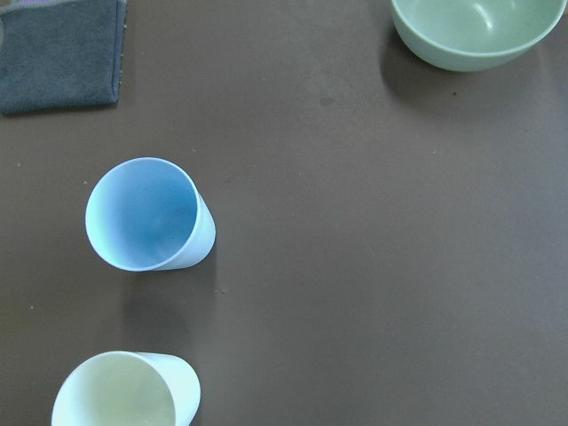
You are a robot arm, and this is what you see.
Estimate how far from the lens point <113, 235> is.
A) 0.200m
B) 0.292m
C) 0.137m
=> B) 0.292m
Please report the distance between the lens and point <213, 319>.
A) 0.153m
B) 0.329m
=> B) 0.329m
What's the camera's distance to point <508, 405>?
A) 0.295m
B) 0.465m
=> A) 0.295m
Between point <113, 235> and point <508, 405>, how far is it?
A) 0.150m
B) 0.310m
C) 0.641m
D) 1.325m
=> B) 0.310m
